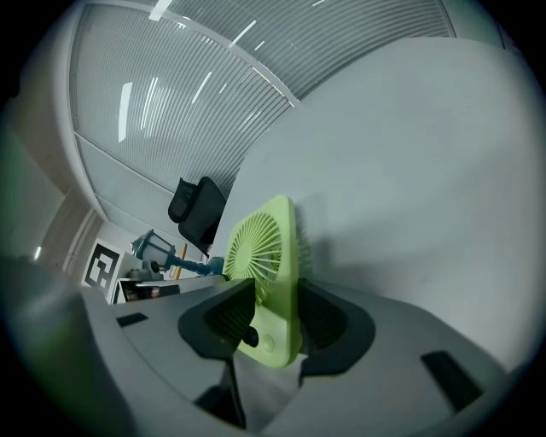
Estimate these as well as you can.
<question>If I'm looking through this camera, how far away is the fan at 265,257? Use mm.</question>
<answer>around 115 mm</answer>
<question>Tell me which of the spot at pixel 310,144 and the spot at pixel 281,210 is more distant from the lens.</question>
<answer>the spot at pixel 310,144</answer>
<question>100 mm: is the spot at pixel 333,102 farther than that from the camera? (Y/N)</question>
<answer>Y</answer>
